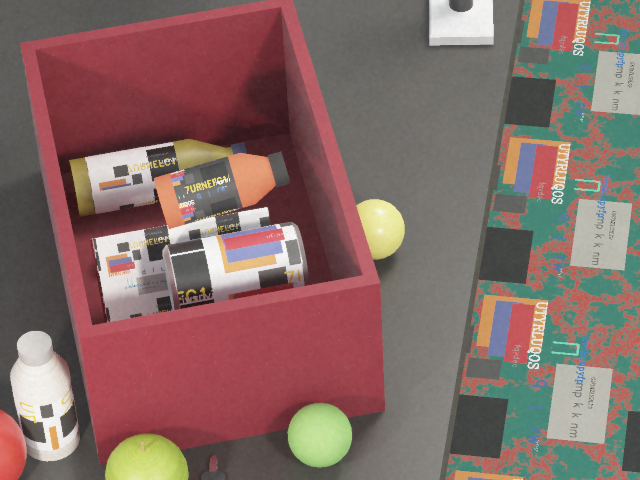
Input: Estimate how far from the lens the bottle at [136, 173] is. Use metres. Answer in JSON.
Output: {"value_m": 2.6}
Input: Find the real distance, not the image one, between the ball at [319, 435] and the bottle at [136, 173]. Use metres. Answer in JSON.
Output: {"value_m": 0.4}
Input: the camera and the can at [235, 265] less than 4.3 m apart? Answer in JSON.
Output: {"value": true}
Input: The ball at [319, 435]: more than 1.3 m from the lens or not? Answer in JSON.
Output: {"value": true}
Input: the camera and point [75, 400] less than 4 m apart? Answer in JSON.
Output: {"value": true}
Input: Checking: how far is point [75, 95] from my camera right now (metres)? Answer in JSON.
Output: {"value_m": 2.6}
